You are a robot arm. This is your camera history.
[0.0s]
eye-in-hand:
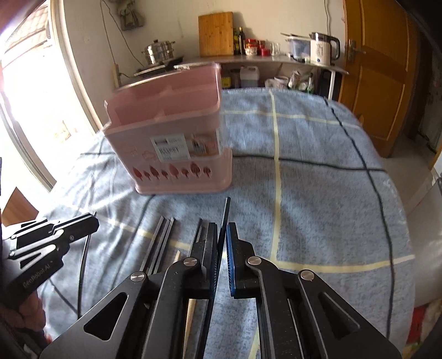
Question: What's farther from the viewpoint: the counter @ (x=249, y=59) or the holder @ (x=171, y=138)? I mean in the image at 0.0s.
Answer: the counter

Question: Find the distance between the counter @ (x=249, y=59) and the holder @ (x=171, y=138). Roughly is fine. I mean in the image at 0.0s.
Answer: around 1.09 metres

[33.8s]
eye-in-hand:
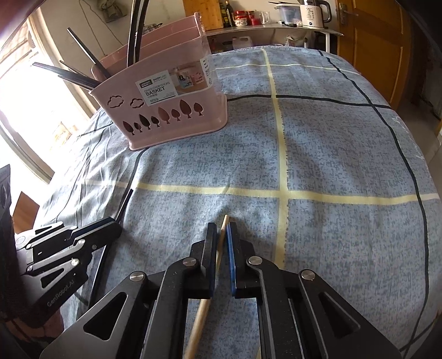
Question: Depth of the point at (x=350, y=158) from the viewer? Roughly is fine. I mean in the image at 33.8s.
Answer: around 0.13 metres

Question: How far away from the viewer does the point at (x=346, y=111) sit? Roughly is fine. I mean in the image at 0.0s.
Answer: around 0.33 metres

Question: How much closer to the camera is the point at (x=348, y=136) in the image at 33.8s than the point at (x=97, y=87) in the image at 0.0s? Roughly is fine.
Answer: 0.81 metres

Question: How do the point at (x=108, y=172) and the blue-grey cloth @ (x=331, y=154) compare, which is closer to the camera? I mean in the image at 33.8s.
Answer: the blue-grey cloth @ (x=331, y=154)

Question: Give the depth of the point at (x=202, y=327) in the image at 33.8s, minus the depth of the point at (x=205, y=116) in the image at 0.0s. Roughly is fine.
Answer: -0.06 metres

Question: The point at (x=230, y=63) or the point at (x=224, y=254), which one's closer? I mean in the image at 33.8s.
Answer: the point at (x=224, y=254)

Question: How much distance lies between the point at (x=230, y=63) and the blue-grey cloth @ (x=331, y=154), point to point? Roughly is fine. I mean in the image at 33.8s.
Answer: around 0.33 metres

